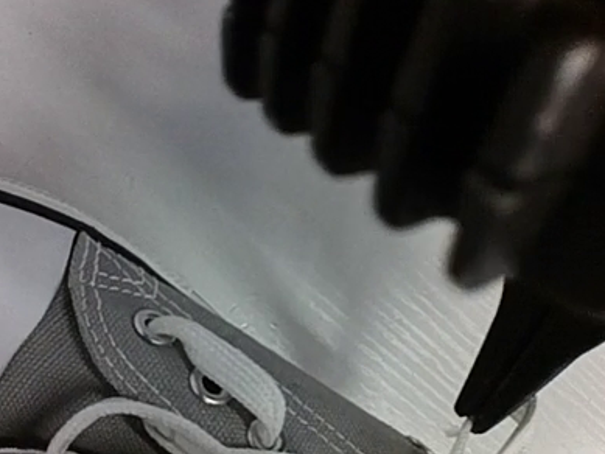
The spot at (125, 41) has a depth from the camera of 0.166 m.
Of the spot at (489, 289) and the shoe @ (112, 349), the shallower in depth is the shoe @ (112, 349).
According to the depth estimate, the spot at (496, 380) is 0.110 m from the camera.
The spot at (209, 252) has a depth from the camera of 0.161 m.
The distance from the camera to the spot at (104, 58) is 0.162 m.
